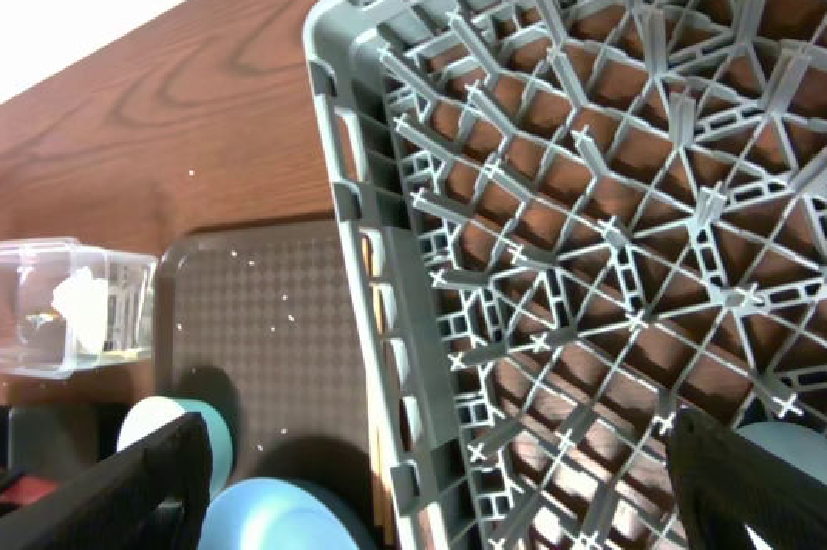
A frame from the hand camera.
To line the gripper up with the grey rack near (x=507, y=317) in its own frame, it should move 1.8in right and 4.6in down.
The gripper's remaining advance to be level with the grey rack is 10.0in.
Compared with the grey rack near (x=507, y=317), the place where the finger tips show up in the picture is lower.
